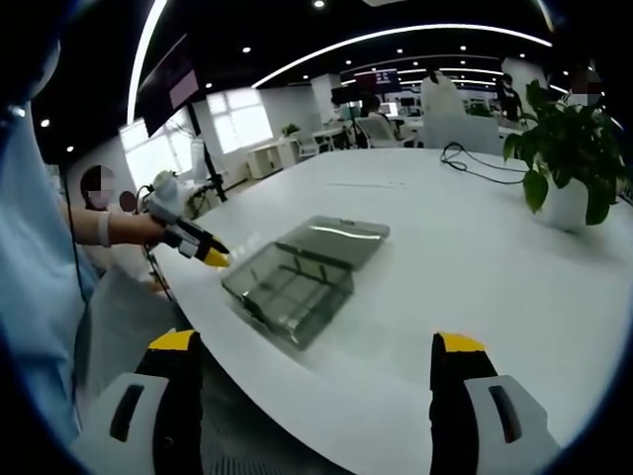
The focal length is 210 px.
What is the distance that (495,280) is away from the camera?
0.683ft

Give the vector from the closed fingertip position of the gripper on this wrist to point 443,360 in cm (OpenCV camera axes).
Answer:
(5.2, -1.0, -5.6)

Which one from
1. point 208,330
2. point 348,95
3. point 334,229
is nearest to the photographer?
point 208,330

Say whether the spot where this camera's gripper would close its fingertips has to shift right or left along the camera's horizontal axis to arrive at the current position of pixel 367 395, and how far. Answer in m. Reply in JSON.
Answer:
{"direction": "right", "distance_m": 0.043}

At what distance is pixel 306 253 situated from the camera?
0.307 m

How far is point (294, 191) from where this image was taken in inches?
28.45

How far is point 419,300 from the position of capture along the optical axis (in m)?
0.232

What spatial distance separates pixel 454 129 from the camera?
80.7 cm

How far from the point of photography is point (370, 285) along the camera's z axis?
0.279m

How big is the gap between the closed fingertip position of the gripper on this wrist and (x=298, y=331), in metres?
0.080

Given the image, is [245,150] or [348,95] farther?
[245,150]

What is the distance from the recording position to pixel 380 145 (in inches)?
78.91

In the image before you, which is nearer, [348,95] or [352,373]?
[352,373]

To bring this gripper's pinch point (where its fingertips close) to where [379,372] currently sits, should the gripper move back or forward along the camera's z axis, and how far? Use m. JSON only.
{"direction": "forward", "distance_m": 0.047}

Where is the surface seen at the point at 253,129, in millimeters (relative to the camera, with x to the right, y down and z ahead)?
(-1622, -2900, 4635)

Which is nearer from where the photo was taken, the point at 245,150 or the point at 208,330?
the point at 208,330

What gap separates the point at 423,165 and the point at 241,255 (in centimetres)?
68.5

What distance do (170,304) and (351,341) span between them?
342mm

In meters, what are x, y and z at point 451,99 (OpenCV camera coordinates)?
(1.309, -1.394, 1.367)

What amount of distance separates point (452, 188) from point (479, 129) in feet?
2.245

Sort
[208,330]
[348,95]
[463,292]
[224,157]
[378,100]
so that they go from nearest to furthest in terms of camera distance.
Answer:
[463,292]
[208,330]
[378,100]
[348,95]
[224,157]

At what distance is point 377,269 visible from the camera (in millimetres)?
301

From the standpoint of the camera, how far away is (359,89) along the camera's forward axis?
7.094 feet

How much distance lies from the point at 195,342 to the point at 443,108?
2.341 metres

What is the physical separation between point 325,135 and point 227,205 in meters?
2.967

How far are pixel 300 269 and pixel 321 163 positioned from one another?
82.6 centimetres

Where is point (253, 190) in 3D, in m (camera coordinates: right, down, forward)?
(-0.288, -0.236, 0.902)
